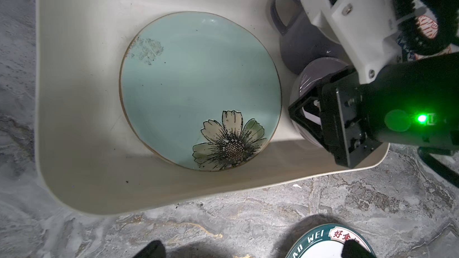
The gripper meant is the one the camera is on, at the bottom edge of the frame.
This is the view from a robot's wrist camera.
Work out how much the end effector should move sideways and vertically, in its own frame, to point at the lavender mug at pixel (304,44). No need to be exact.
right 7 cm / up 9 cm
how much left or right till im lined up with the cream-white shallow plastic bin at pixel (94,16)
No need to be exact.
left 19 cm
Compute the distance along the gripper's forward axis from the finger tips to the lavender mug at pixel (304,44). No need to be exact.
22 cm
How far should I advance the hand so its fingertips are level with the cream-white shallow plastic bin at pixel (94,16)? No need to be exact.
21 cm
